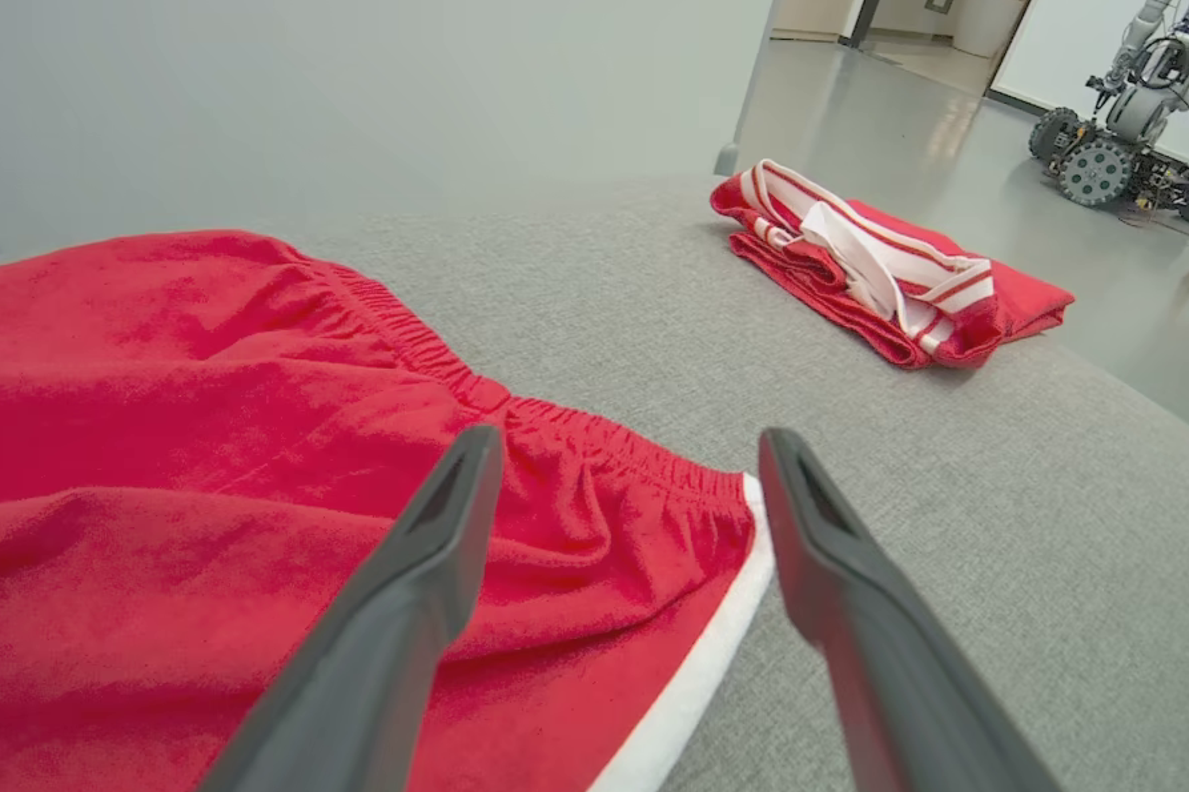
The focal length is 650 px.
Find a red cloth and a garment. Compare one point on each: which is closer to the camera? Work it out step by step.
Red cloth: at (101, 441), depth ≈ 15.8 cm
Garment: at (930, 301), depth ≈ 33.9 cm
Comparison: 15.8 < 33.9
Closer: red cloth
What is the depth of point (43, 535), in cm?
11.8
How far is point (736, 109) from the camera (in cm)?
103.3
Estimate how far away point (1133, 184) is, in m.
2.606
